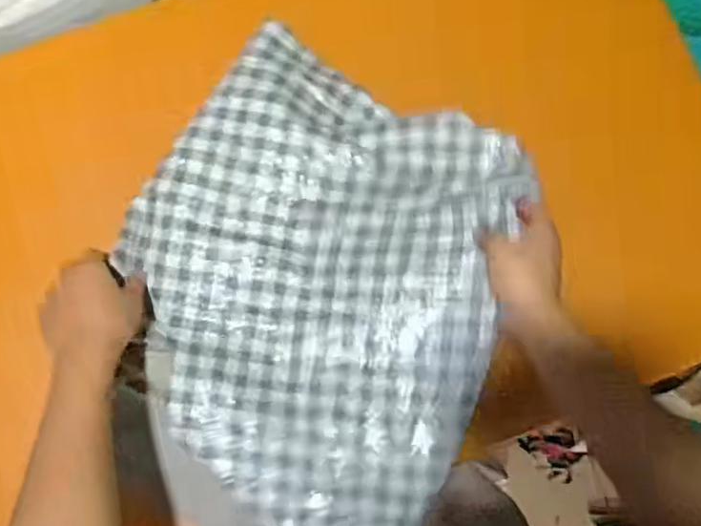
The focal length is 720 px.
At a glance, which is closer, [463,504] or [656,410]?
[656,410]

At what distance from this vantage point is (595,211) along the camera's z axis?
0.90m

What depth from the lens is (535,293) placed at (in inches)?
20.65

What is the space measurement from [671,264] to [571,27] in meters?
0.29

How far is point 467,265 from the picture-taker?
605mm

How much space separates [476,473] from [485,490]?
0.110 feet

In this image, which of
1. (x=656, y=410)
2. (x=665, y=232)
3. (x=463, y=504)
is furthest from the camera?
(x=463, y=504)

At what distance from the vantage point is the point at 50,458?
426mm

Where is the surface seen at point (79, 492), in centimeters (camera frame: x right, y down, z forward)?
(-16.1, 13.6, 41.8)

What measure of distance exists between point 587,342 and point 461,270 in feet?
0.46

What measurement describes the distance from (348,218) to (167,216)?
0.16m

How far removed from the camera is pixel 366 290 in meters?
0.62

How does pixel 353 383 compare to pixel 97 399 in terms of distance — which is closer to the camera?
pixel 97 399

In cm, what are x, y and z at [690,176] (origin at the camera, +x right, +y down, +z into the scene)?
(37.0, -9.3, 80.8)

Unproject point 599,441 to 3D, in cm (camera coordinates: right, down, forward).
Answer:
(16.8, 12.0, 48.8)

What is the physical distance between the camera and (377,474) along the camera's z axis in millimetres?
587

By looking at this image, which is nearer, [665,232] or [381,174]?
[381,174]

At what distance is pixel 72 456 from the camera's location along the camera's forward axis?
43.0cm

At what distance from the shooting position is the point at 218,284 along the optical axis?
617 millimetres

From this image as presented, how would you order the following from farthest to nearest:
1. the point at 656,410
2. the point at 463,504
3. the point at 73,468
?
the point at 463,504, the point at 656,410, the point at 73,468

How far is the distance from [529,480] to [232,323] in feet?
2.69

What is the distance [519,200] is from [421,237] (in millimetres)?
86

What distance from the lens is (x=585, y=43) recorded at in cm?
85.2
